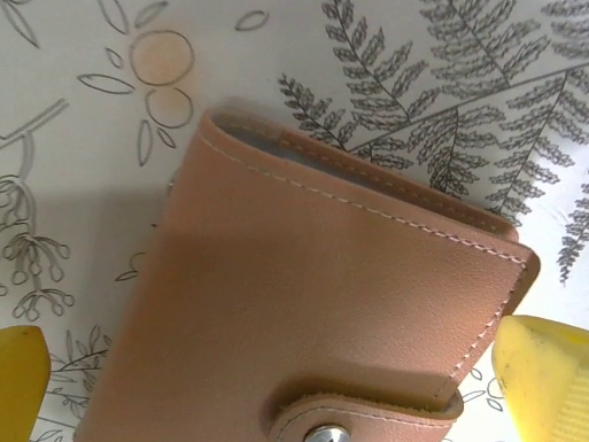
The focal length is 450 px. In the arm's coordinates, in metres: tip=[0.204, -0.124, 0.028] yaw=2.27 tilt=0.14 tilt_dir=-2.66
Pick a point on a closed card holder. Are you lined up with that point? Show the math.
Closed card holder: at (327, 282)
Going straight down, the gripper lands at: (269, 343)
Gap right in the picture ≈ 0.011 m
Gap up in the picture ≈ 0.018 m
Picture right, in the arm's axes = (cos(yaw), sin(yaw)) = (cos(2.27), sin(2.27)) = (-0.644, 0.765)
Picture up, in the arm's axes = (-sin(yaw), cos(yaw)) = (-0.765, -0.644)
Move = gap right × picture right + gap up × picture up = 0.011 × (-0.644, 0.765) + 0.018 × (-0.765, -0.644) = (-0.021, -0.003) m
Target = tip + move = (0.204, -0.124) + (-0.021, -0.003) = (0.183, -0.127) m
Length of the move = √((-0.021)² + (-0.003)²) = 0.021 m
Lined up (within 0.02 m)? 0.021 ≥ 0.02, so no
